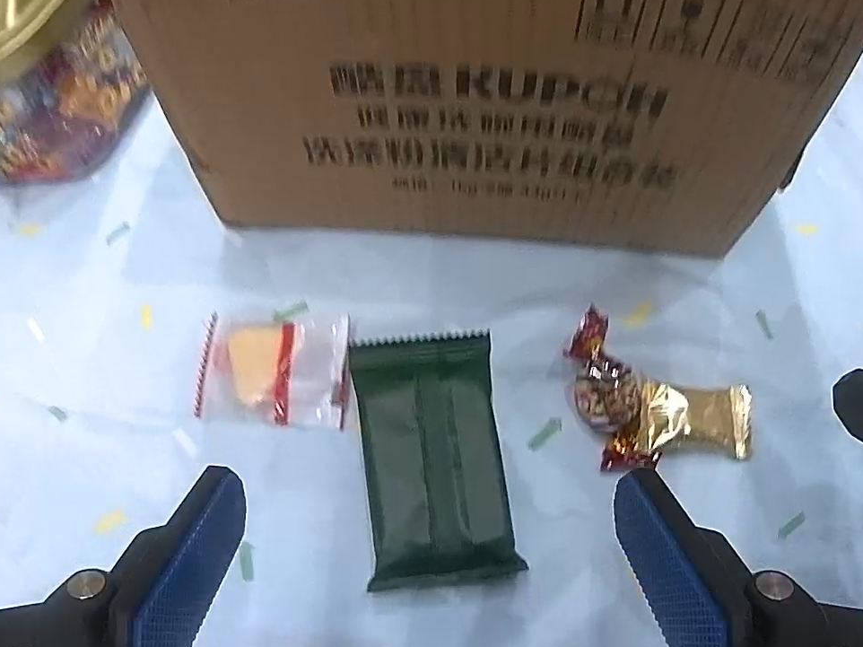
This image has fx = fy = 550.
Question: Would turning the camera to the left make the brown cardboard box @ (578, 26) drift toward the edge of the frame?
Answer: Yes.

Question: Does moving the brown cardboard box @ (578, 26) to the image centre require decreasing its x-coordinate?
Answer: Yes.

